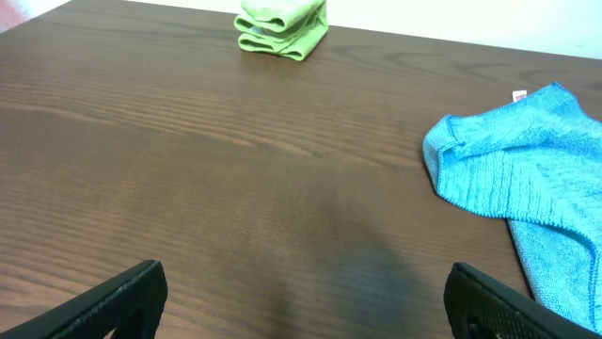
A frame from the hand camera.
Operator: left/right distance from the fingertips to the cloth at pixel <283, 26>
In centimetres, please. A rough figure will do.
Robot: Probably 3 cm to the left.
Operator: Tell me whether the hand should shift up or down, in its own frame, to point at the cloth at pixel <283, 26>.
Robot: The gripper should go up.
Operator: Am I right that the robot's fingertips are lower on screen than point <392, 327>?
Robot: No.
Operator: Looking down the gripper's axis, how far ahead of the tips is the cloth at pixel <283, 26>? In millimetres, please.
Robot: Roughly 402 mm.
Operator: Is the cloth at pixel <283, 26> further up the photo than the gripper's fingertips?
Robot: Yes.
